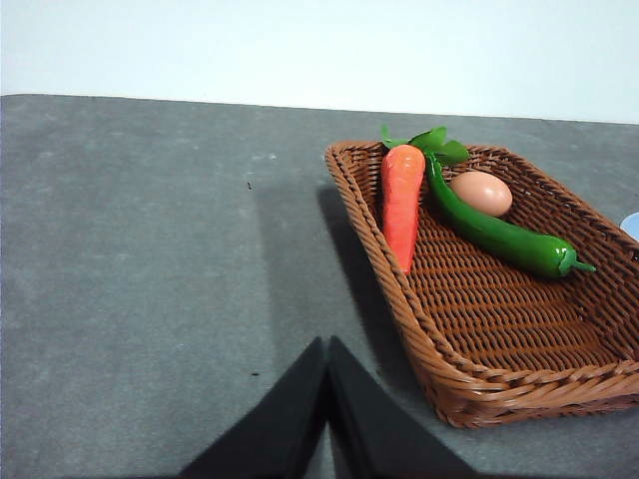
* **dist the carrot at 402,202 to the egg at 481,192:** 9.1 centimetres.
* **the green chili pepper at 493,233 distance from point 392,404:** 31.5 centimetres.
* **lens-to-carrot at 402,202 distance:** 36.7 centimetres.
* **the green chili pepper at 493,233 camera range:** 37.2 centimetres.
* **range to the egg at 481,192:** 41.1 centimetres.
